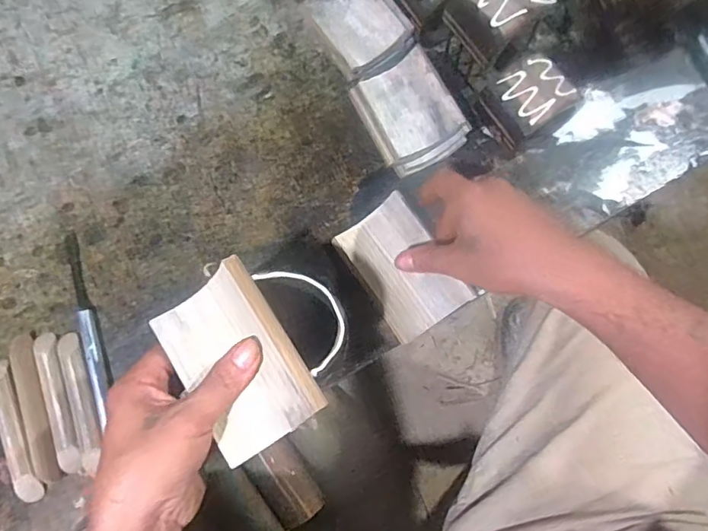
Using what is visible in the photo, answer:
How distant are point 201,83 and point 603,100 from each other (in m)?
0.399

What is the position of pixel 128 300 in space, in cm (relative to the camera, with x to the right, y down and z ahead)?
(-19.8, 3.0, 45.5)

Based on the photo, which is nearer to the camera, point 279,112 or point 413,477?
point 279,112

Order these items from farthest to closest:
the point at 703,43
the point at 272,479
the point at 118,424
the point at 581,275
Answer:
the point at 272,479 → the point at 703,43 → the point at 581,275 → the point at 118,424

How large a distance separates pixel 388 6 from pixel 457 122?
0.457ft

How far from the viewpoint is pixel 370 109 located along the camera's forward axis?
46.6cm

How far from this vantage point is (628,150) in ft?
1.634

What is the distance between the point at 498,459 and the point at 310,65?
17.51 inches

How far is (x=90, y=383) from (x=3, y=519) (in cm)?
11.6

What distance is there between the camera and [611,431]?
0.468 meters

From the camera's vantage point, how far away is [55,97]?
0.510m

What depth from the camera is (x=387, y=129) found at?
463 mm

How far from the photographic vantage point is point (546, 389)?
51.9cm

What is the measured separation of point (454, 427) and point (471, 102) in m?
0.655

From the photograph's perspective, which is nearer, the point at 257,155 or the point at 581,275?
the point at 581,275

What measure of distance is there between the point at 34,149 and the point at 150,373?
0.972 feet

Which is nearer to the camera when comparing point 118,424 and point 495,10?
point 118,424

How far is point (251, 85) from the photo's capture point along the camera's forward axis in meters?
0.518

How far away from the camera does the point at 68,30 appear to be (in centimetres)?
53.3

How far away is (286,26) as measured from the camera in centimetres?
53.4

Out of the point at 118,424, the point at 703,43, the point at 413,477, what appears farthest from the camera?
the point at 413,477

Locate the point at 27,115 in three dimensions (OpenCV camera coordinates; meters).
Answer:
(-0.318, -0.146, 0.504)

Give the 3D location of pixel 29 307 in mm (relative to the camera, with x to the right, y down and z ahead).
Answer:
(-282, 37, 451)
